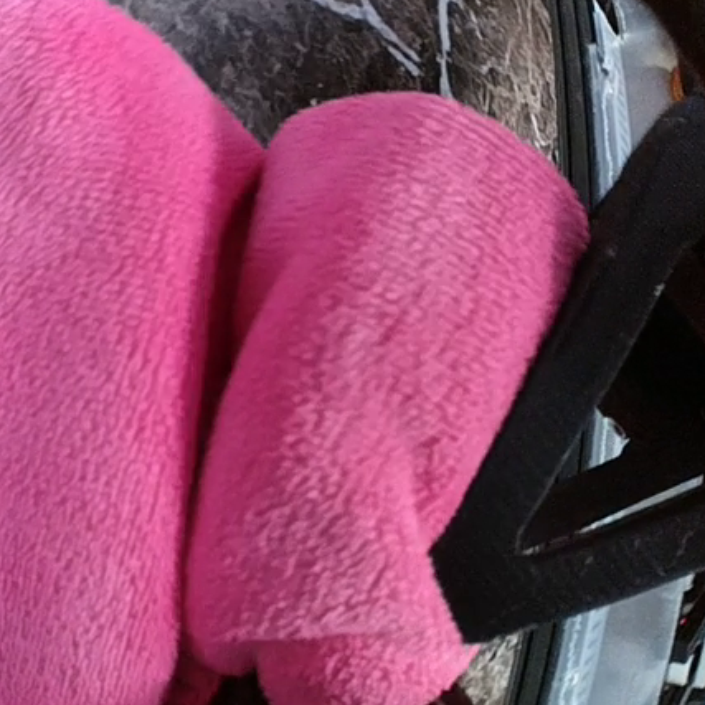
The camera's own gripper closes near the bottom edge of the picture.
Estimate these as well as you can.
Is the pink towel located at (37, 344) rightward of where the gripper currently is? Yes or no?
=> no
